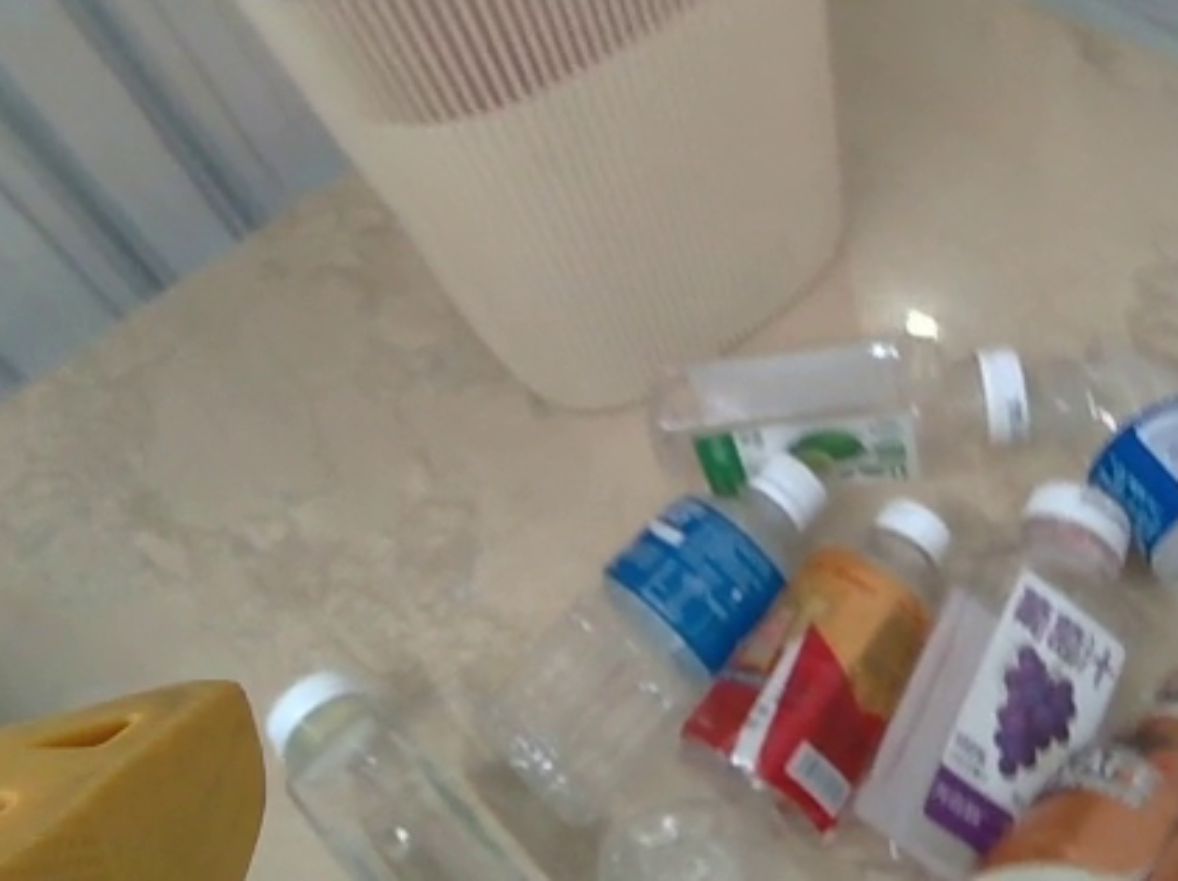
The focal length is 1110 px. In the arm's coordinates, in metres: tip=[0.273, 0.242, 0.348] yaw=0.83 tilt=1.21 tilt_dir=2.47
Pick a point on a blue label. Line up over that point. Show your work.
Blue label: at (692, 566)
Spot straight below the gripper: below the picture
Gap right in the picture ≈ -0.067 m
Gap up in the picture ≈ 0.179 m
Picture right, in the arm's axes = (cos(yaw), sin(yaw)) = (cos(0.83), sin(0.83)) = (0.675, 0.738)
Picture up, in the arm's axes = (-sin(yaw), cos(yaw)) = (-0.738, 0.675)
Move = gap right * picture right + gap up * picture up = -0.067 * (0.675, 0.738) + 0.179 * (-0.738, 0.675) = (-0.177, 0.071) m
Target = tip + move = (0.273, 0.242) + (-0.177, 0.071) = (0.096, 0.313) m
Length of the move = sqrt((-0.177)^2 + 0.071^2) = 0.191 m
Lined up already (within 0.02 m)? 0.191 >= 0.02, so no
